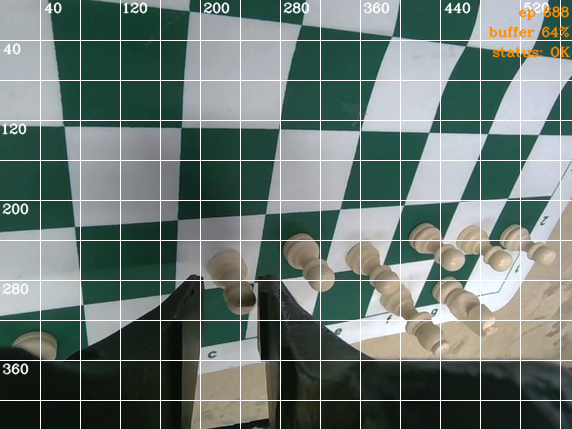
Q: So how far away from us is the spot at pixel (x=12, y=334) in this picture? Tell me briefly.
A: 5.6in.
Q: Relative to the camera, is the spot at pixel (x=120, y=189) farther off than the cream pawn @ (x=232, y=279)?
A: No
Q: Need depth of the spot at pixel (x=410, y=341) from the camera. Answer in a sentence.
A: The spot at pixel (x=410, y=341) sits about 10.5in away.
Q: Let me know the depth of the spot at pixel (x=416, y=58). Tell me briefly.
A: Roughly 6.1in.
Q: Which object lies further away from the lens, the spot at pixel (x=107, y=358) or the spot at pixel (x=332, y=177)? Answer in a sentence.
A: It's the spot at pixel (x=332, y=177).
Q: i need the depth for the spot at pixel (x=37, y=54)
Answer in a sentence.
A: That's 4.1in.
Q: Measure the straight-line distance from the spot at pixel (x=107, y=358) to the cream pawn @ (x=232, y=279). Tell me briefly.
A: Just about 3.6in.
